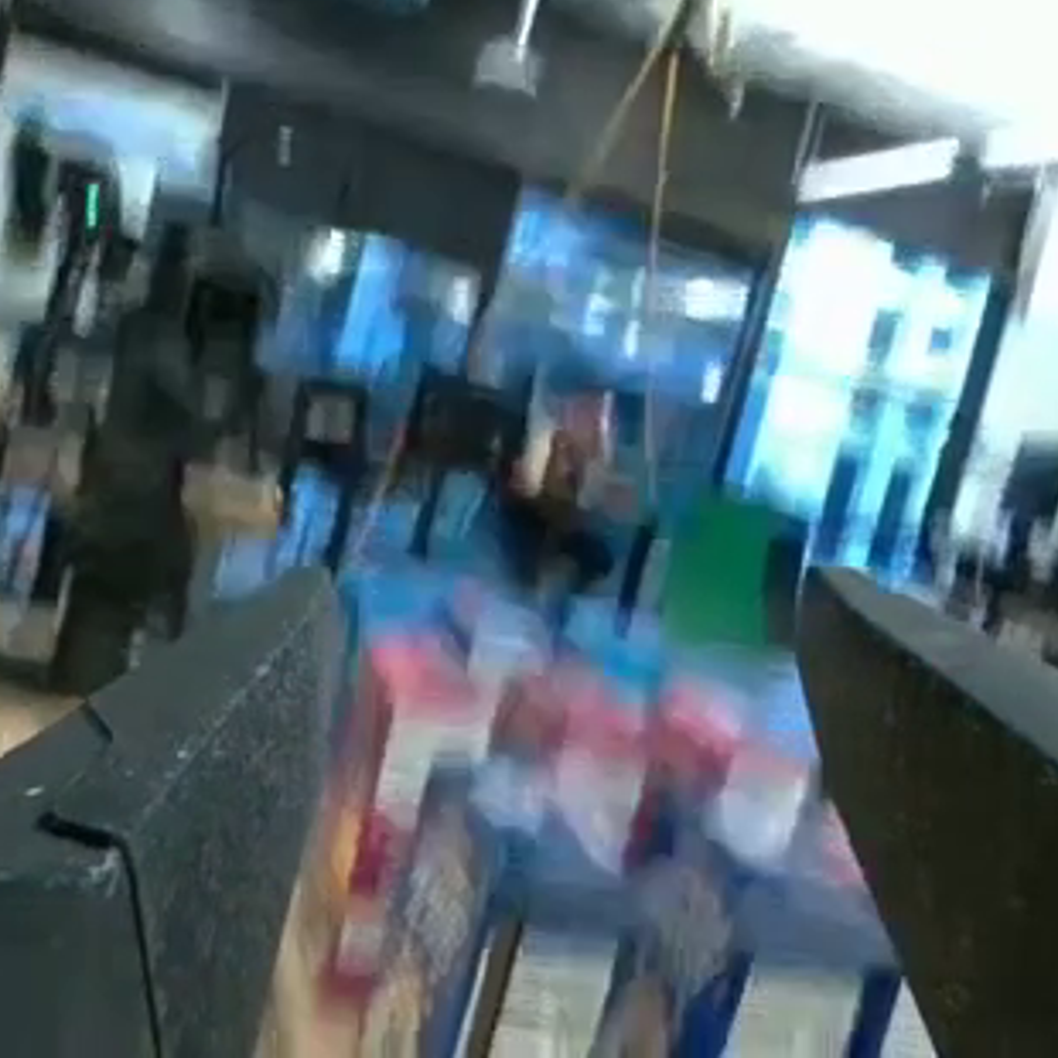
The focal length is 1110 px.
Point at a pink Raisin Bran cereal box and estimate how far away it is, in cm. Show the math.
Pixel: (421, 715)
Edges: (345, 994), (441, 649)
Size in the image = sqrt((441 - 345)^2 + (994 - 649)^2) = 358 px
Actual size ≈ 13.2 cm
Depth = focal length * actual size / size in the image = 1110 * 13.2 / 358 = 40.9 cm
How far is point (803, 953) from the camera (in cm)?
34.9
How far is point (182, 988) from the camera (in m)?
0.067
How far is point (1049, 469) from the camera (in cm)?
415.4
